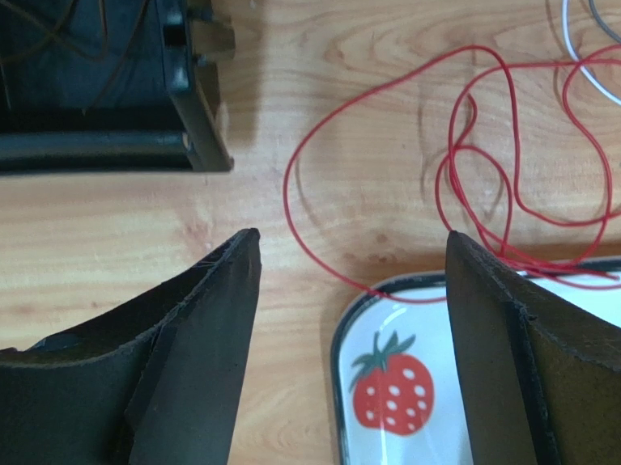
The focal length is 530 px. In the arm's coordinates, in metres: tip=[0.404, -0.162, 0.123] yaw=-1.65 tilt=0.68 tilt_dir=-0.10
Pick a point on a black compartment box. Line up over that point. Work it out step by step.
Black compartment box: at (51, 112)
Where the gripper would land: (352, 173)
Offset right in the picture ~ -0.142 m
Offset up in the picture ~ 0.030 m
Picture right, in the arm's axes = (cos(yaw), sin(yaw)) = (cos(-1.65), sin(-1.65)) = (-0.079, -0.997)
Picture up, in the arm's axes = (-sin(yaw), cos(yaw)) = (0.997, -0.079)
Move = offset right * picture right + offset up * picture up = -0.142 * (-0.079, -0.997) + 0.030 * (0.997, -0.079) = (0.041, 0.139) m
Goal = tip + move = (0.404, -0.162) + (0.041, 0.139) = (0.445, -0.023) m
Distance to move = sqrt(0.041**2 + 0.139**2) = 0.145 m
Lined up before moving (within 0.02 m)? 0.145 >= 0.02, so no
